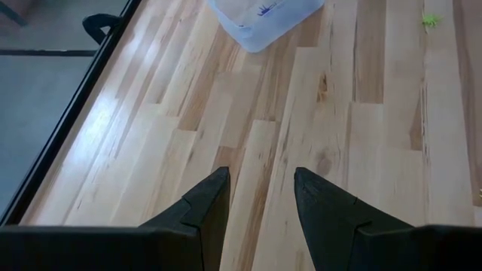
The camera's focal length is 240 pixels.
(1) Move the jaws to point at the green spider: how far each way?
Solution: You'd go 276 mm to the right and 99 mm up.
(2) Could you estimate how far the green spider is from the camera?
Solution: Somewhere near 367 mm.
